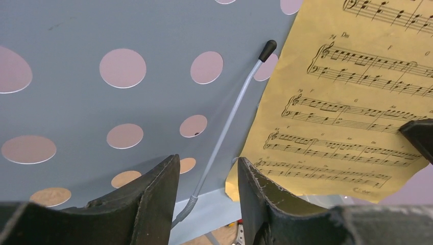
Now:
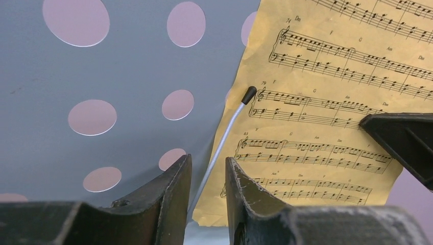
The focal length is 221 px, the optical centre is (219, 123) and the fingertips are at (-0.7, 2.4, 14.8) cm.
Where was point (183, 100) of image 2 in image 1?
[213, 62]
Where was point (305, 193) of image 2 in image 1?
[326, 176]
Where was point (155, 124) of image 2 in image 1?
[182, 87]
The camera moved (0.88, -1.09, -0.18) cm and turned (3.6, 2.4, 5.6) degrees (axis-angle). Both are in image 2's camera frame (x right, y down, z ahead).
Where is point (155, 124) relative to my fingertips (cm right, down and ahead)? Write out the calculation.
Match in image 1: (182, 87)
Lens distortion: small
Without the rotation = (182, 87) rotated by (-3.6, -2.4, -5.6) degrees = (170, 105)
Disparity in y = 105 − 124 = -19 px
Pixels from centre = 105 − 123 = -18 px
Depth = (focal length × move down − pixels from centre × move ahead) ÷ disparity = (221 × (-1.09) − (-18) × (-0.18)) ÷ (-19) = (-240.89 − 3.24) ÷ (-19) = -244.13 ÷ (-19) = 12.8 cm
Right of the camera = (x − centre x) × depth ÷ focal length = (155 − 219) × 12.8 ÷ 221 = -3.7 cm
Down from the camera = (y − centre y) × depth ÷ focal length = (124 − 123) × 12.8 ÷ 221 = 0.1 cm
From the fingertips = (right, down, depth) − fingertips = (-3.7, 0.1, 12.8) − (-0.7, 2.4, 14.8) = (-3.0, -2.3, -2.0) cm
If I closed now, would that point be between the fingertips? no
